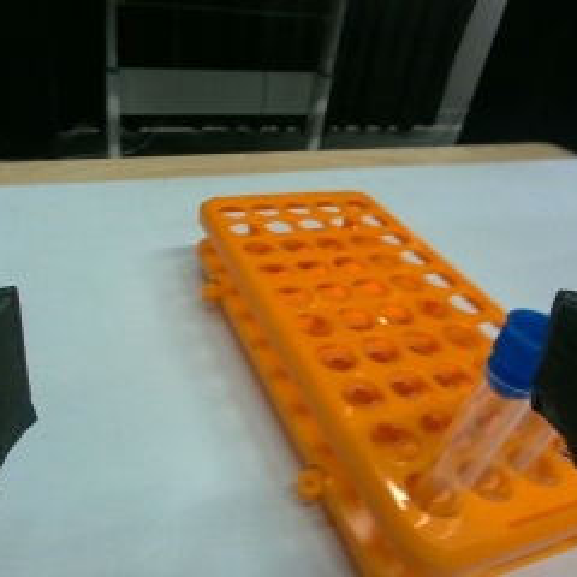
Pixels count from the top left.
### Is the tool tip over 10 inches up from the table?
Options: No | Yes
No

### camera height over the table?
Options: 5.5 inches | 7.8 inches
7.8 inches

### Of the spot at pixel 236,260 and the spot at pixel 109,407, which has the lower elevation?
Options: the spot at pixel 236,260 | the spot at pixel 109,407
the spot at pixel 109,407

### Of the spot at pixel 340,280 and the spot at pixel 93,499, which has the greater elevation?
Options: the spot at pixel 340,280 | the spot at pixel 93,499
the spot at pixel 340,280

